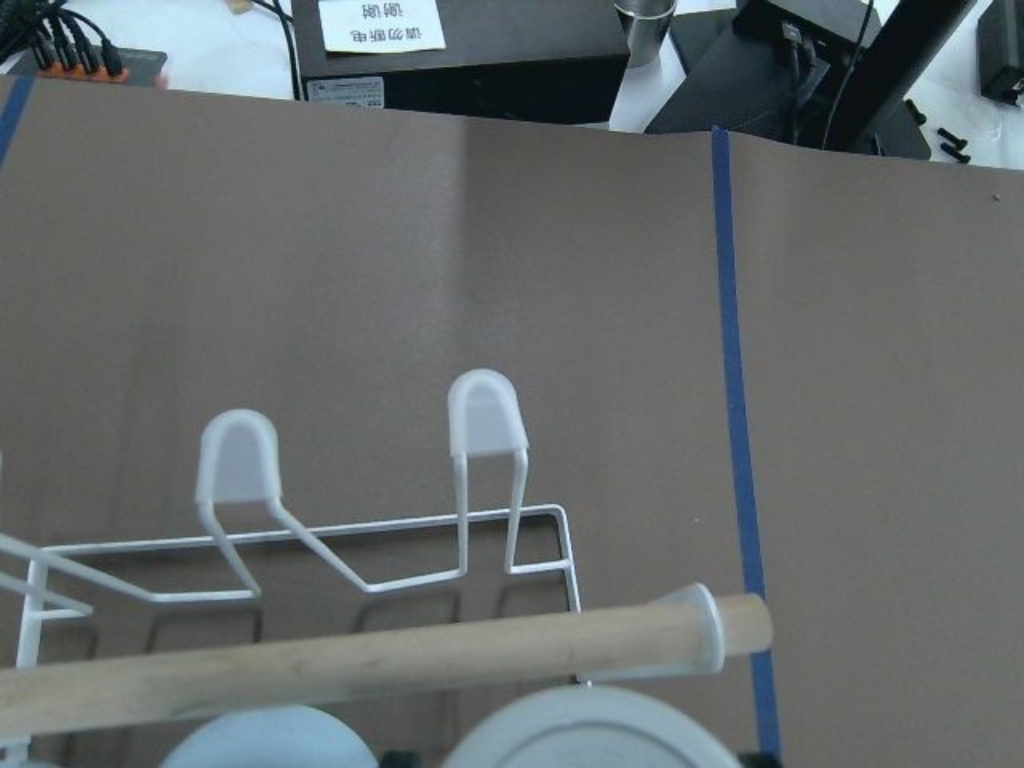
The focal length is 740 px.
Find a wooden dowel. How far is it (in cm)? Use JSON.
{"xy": [194, 684], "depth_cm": 15.3}
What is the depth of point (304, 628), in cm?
31.9
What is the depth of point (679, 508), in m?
0.361
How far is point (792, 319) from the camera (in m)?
0.408
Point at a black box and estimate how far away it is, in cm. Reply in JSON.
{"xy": [520, 60], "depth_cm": 50.1}
